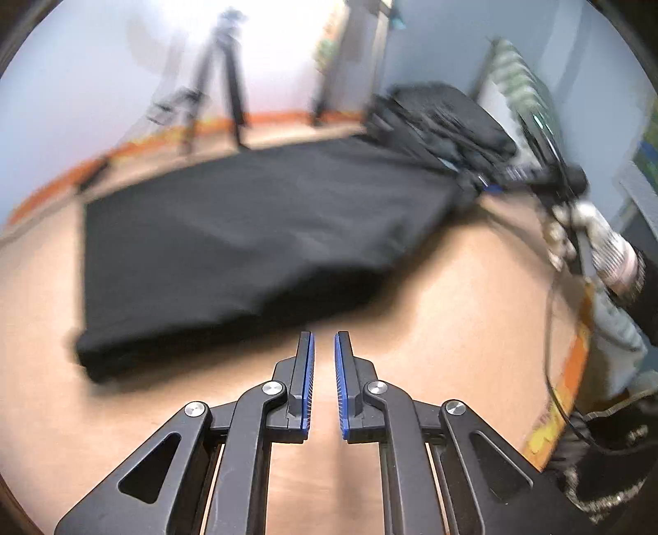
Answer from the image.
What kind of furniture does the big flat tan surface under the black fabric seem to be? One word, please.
Table
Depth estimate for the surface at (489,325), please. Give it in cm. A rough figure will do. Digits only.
20
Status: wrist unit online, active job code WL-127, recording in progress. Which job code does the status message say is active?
WL-127
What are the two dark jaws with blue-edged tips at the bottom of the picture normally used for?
Gripping and picking up objects
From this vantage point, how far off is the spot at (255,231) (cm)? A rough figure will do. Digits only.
20
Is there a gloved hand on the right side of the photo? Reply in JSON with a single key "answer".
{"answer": "yes"}
